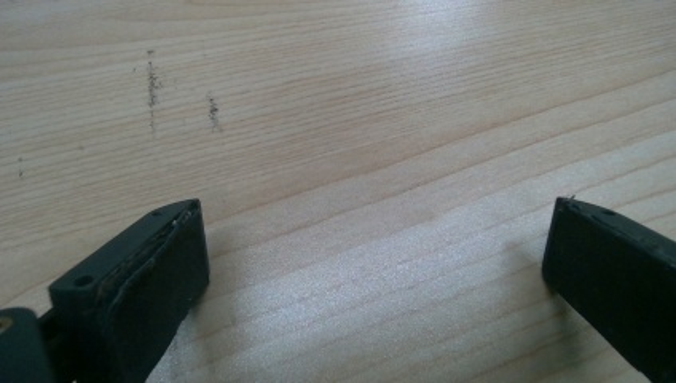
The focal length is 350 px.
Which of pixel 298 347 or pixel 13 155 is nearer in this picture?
pixel 298 347

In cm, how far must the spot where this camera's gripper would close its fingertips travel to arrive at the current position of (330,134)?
3.1

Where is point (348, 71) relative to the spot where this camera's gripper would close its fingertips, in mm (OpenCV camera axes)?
(-6, -54, 21)

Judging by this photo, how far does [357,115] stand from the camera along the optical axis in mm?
125

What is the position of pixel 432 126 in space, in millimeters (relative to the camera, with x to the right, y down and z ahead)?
(34, -23, 123)

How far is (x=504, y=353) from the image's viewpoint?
0.09 m

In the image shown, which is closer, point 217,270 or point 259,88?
point 217,270

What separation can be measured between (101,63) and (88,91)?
0.01m

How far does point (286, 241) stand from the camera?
0.349 feet

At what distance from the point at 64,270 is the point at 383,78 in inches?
4.85

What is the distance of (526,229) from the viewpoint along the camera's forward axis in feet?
0.35

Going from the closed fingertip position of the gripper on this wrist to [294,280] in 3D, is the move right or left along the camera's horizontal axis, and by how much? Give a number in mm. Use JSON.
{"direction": "left", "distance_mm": 22}

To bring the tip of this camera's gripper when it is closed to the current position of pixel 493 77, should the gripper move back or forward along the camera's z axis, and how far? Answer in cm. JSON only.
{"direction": "forward", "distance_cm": 1.9}

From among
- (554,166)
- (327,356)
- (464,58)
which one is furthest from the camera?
(464,58)

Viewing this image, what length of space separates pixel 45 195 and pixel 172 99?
52 mm

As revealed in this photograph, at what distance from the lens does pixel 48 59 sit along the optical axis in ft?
0.45

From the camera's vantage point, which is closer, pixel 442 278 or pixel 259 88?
pixel 442 278

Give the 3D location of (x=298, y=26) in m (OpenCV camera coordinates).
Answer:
(-0.016, -0.069, 0.144)

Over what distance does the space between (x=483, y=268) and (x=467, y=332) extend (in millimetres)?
19

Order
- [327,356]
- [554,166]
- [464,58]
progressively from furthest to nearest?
[464,58], [554,166], [327,356]

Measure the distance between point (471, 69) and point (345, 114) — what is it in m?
0.05

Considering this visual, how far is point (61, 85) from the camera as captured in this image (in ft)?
0.43

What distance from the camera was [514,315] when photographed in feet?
0.32

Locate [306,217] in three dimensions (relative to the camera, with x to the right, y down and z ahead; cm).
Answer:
(-1.0, 0.8, 10.9)

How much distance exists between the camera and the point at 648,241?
0.201ft

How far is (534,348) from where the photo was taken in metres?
0.09

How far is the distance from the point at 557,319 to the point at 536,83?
8.6cm
